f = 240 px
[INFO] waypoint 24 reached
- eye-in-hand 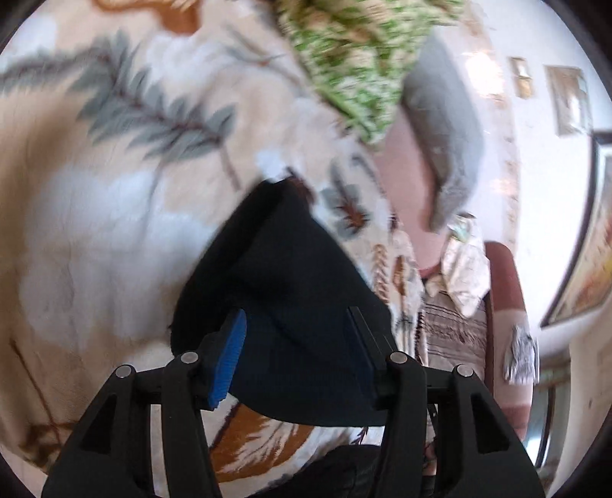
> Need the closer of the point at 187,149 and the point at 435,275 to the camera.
The point at 187,149.
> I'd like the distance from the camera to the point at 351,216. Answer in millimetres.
Approx. 343 millimeters.
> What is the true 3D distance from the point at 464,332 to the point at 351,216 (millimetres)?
Approx. 779 millimeters.
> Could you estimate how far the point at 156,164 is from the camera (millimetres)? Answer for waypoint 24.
Approx. 107 millimeters.
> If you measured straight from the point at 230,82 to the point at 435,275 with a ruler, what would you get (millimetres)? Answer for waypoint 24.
Approx. 973 millimeters.
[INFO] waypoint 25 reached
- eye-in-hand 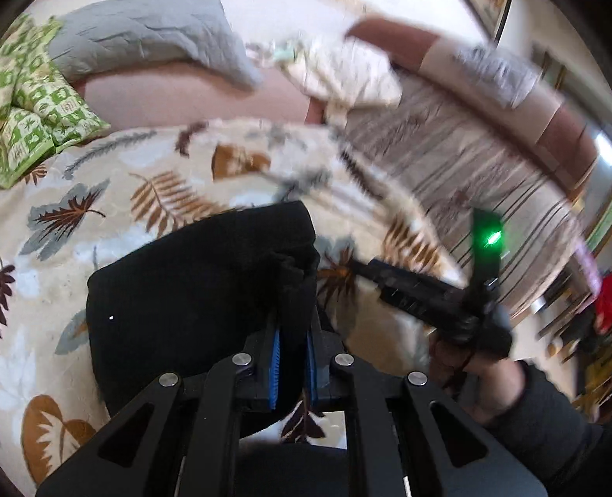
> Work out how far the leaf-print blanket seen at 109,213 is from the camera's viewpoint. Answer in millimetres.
Approx. 226 millimeters.
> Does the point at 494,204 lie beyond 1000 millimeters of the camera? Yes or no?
No.
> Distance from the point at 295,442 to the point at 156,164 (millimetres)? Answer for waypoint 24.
Approx. 247 millimeters.
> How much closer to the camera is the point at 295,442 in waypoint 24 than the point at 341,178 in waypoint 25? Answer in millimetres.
304 millimeters.
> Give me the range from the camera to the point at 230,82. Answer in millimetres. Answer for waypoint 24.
Approx. 132 millimeters.
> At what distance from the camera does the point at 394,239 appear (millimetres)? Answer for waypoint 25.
Approx. 398 millimeters.
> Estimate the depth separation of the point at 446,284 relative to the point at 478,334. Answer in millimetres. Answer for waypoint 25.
Approx. 83 millimeters.
